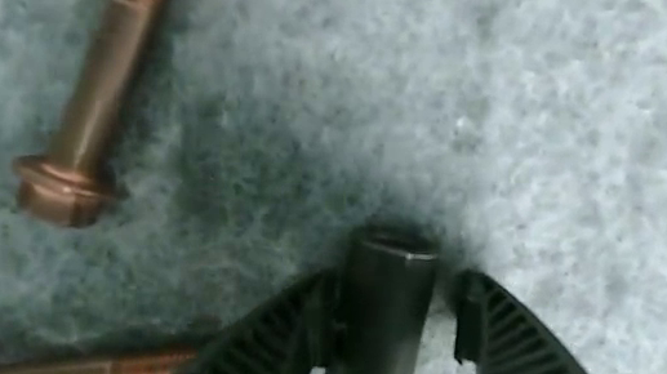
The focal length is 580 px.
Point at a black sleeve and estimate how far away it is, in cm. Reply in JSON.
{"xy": [379, 319], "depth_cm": 10.5}
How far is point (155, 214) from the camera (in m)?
0.121
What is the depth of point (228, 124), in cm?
11.7
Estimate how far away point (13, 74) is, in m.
0.120
